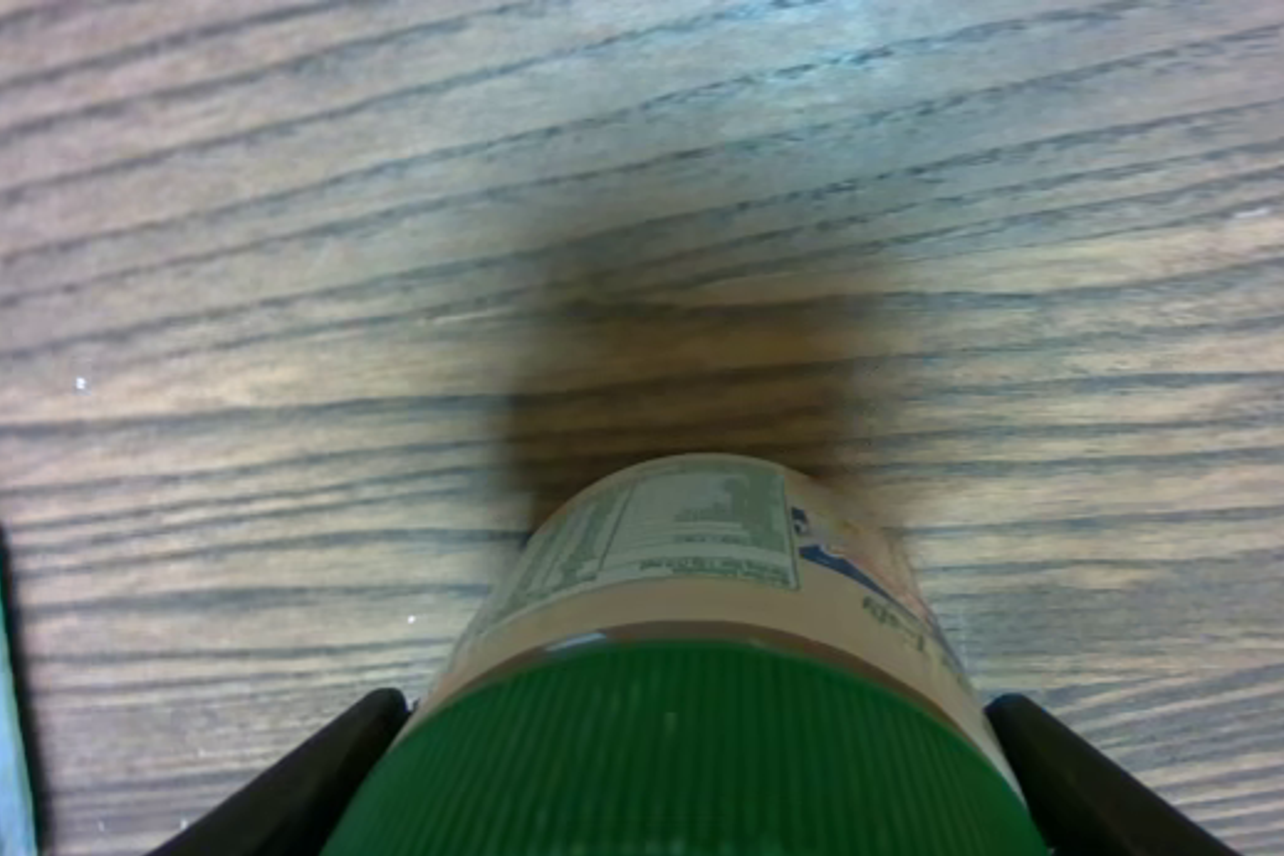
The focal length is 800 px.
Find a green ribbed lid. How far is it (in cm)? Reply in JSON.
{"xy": [711, 763], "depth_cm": 5.5}
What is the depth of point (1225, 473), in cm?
12.3
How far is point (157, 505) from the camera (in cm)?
12.9
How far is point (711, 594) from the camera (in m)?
0.073
